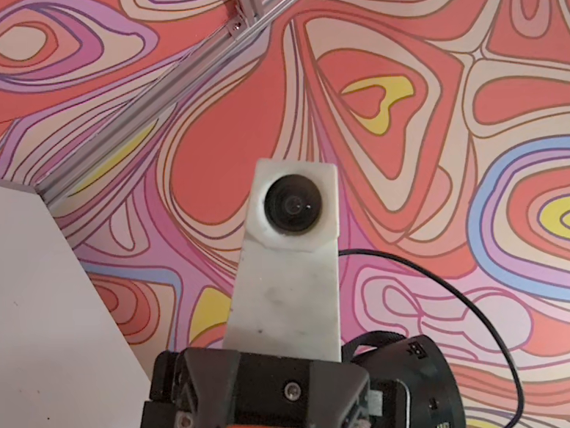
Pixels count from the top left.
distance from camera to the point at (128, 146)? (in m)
It's roughly 0.845 metres from the lens.

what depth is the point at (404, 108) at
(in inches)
31.4 inches.

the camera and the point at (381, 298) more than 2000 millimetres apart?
no

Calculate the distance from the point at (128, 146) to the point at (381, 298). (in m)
They're about 0.487 metres apart.

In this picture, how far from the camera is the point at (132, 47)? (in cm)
Roughly 72.4 centimetres.

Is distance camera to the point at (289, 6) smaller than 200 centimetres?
yes

